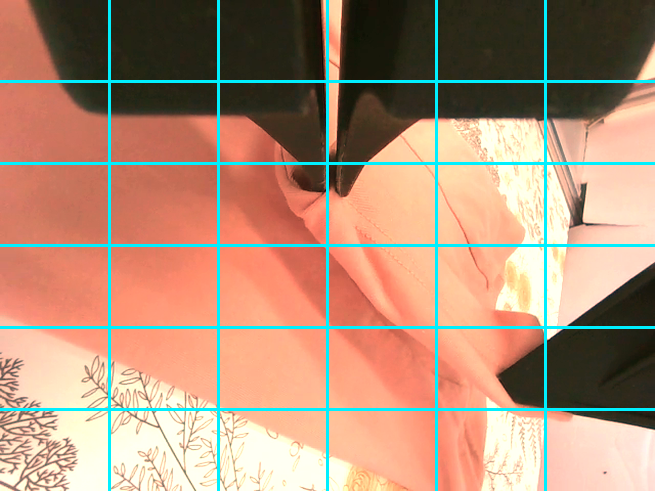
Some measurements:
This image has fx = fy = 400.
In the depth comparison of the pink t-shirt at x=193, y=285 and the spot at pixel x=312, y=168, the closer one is the spot at pixel x=312, y=168.
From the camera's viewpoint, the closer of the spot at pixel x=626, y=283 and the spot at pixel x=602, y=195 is the spot at pixel x=626, y=283.
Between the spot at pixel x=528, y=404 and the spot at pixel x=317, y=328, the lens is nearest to the spot at pixel x=528, y=404.
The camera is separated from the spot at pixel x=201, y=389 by 14.7 cm.
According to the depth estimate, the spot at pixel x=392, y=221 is 17.6 cm from the camera.
